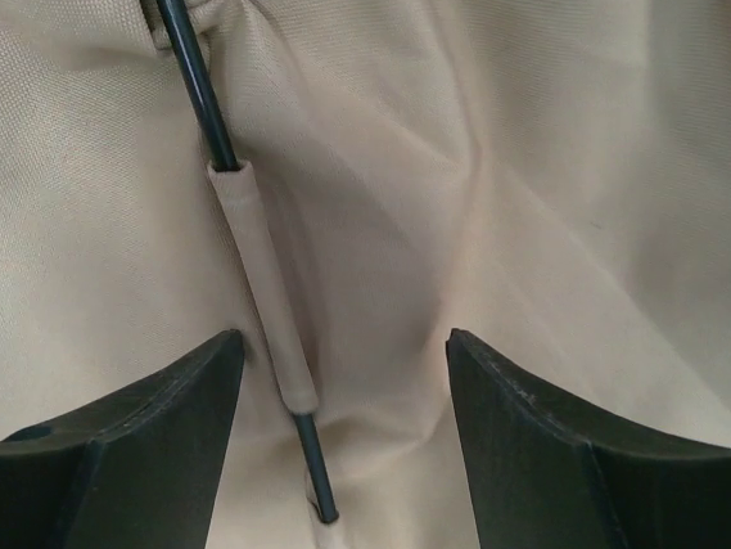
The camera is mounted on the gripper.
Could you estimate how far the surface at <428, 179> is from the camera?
~13.6 cm.
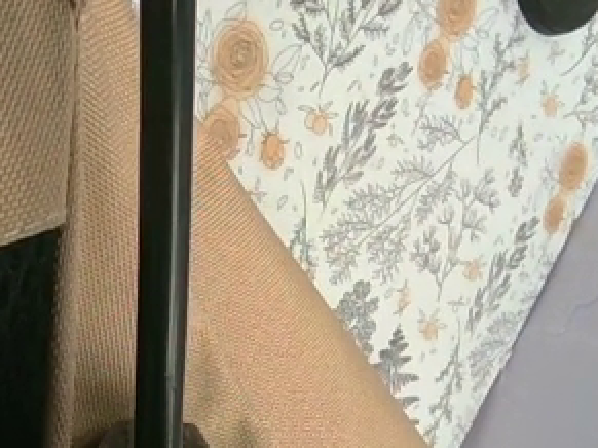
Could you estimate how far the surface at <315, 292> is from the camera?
~18.0 cm.
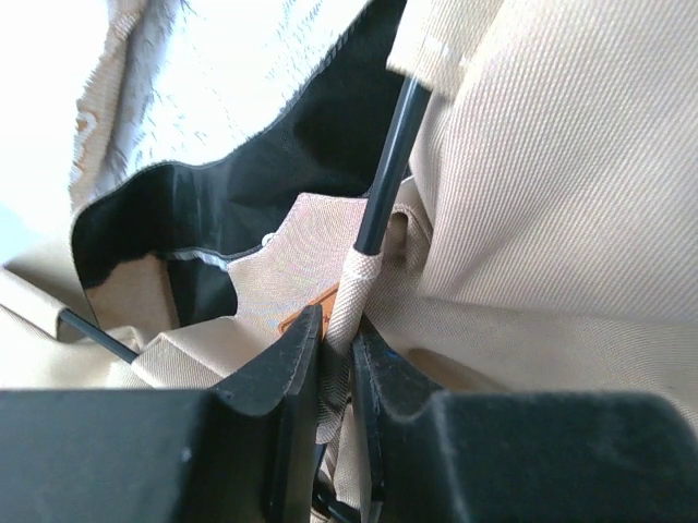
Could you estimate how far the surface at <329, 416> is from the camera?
~13.2 cm.
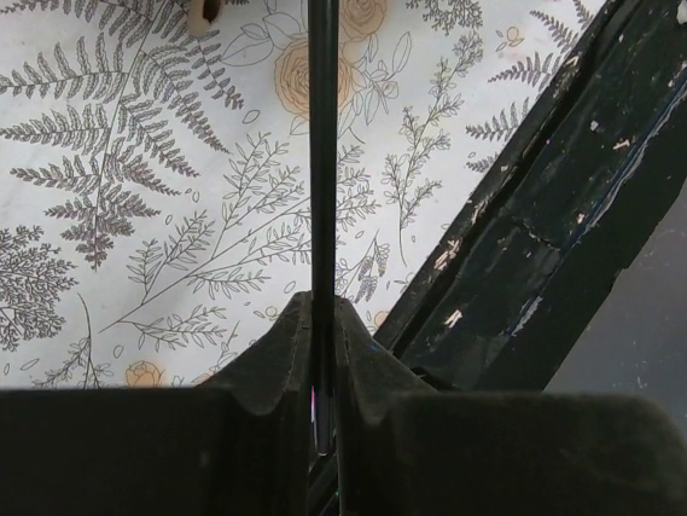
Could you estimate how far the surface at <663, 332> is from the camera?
~37.6 cm.
